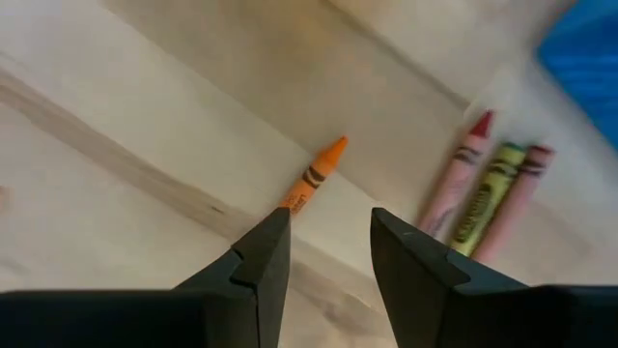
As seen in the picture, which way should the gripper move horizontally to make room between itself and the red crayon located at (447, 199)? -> left
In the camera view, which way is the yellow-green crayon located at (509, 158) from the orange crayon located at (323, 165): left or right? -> right
